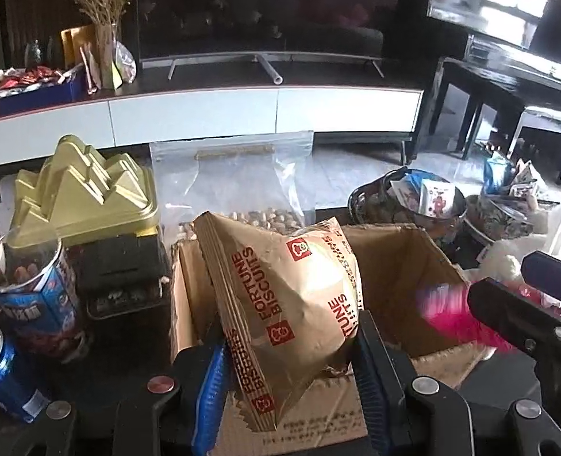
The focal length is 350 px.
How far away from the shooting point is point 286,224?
49.7 cm

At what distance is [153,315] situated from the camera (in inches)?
14.17

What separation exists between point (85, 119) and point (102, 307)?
107.4cm

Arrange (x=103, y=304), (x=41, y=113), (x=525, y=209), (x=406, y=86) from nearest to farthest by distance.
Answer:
(x=103, y=304) → (x=525, y=209) → (x=41, y=113) → (x=406, y=86)

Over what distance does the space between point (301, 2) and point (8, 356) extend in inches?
62.12

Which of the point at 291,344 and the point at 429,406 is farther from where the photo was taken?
the point at 291,344

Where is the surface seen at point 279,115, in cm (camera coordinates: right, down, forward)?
(-0.7, -43.8, 133.6)

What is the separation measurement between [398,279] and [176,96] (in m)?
1.09

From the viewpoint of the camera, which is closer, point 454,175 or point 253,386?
point 253,386

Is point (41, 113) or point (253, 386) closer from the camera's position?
point (253, 386)

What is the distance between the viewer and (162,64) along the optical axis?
4.453ft

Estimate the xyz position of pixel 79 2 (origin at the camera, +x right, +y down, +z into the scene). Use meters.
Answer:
(-0.801, -0.886, 1.010)

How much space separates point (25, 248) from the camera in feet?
1.11

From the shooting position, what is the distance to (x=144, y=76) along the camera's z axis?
1301mm

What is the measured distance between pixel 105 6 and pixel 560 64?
7.181 ft

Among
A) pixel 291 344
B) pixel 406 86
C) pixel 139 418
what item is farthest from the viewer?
pixel 406 86

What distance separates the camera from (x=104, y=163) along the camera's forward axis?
15.53 inches

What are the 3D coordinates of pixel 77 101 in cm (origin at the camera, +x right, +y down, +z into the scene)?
(-75.2, -46.5, 108.8)

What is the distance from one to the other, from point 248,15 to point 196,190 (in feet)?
4.03

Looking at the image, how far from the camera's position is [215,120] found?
1283 mm

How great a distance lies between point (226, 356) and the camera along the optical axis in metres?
0.10

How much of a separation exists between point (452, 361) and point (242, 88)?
120.2 centimetres

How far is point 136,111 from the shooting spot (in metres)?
1.17
